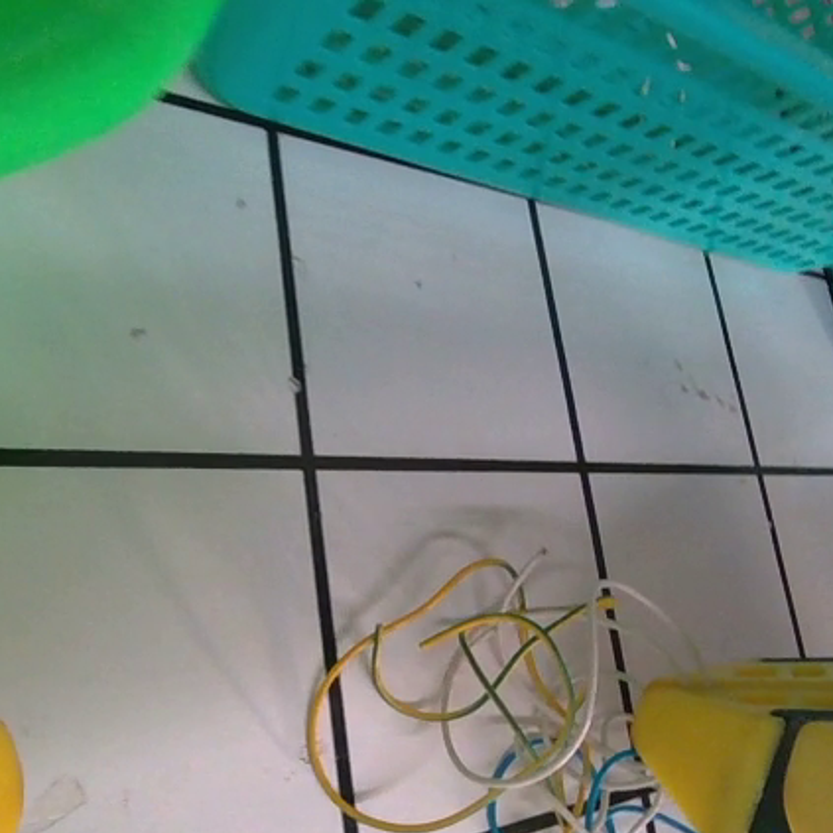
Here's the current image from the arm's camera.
In the camera picture, the jaws need to travel toward the teal basket located at <776, 132> by going up.
Measured along the approach axis, the fingertips are short of the teal basket located at <776, 132> by 16.8 centimetres.
